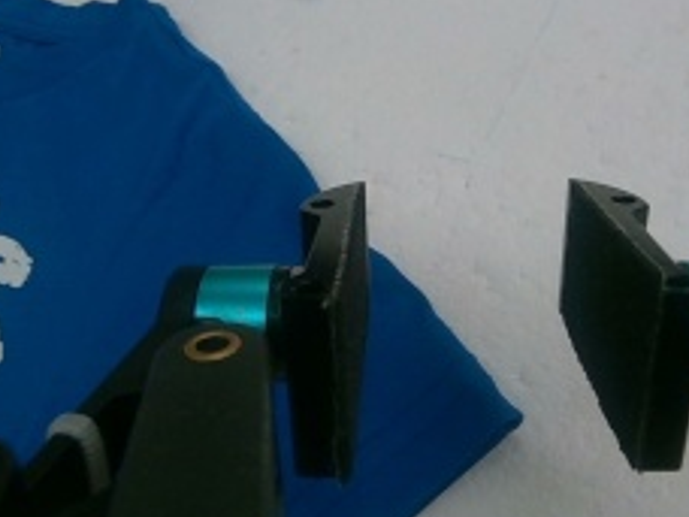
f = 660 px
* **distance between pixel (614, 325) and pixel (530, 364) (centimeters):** 7
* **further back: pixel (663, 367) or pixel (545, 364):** pixel (545, 364)
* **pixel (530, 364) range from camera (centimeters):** 15
